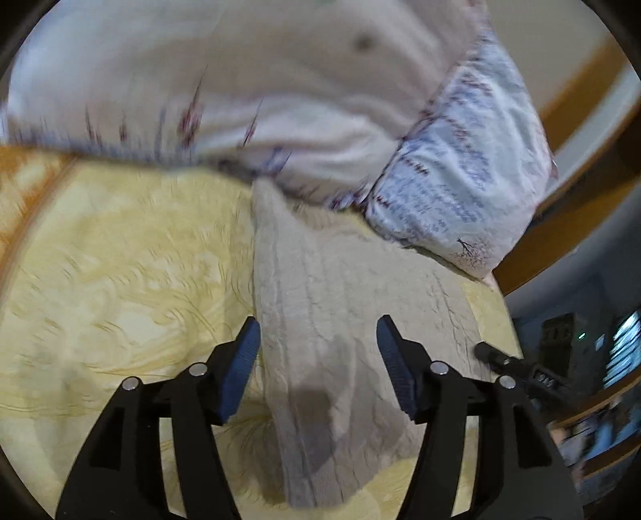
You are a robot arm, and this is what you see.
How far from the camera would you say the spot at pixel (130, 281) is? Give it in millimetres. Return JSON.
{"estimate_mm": 131}
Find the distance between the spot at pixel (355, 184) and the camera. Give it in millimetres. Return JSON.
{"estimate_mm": 270}
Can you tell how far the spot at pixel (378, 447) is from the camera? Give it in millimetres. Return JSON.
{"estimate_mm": 117}
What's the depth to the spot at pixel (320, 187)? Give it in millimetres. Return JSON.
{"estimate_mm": 257}
